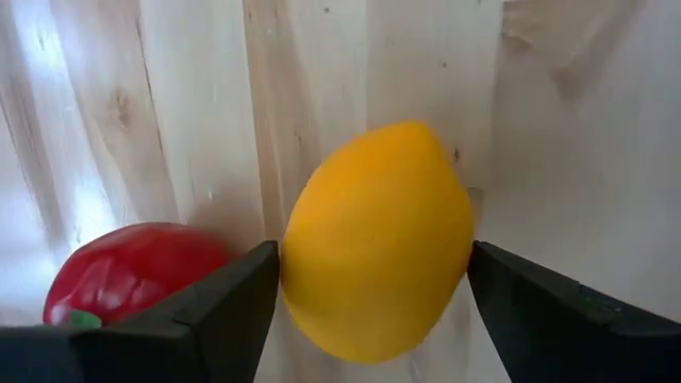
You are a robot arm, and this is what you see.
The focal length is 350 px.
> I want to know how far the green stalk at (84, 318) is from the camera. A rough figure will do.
106 mm
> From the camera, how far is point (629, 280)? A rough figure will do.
127 mm
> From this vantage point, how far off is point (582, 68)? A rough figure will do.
109 mm
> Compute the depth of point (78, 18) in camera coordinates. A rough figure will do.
141 mm
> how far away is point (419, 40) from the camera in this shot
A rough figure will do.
117 mm
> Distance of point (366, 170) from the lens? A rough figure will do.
94 mm
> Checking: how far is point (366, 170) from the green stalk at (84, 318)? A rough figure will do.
99 mm
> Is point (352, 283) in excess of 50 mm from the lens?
Yes
